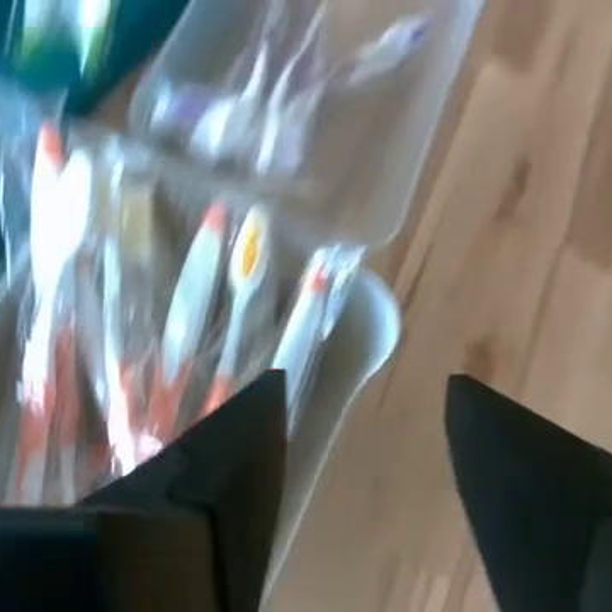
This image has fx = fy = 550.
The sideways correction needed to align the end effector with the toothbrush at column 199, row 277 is 5 centimeters left.
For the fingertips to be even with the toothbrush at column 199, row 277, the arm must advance 10 centimeters.
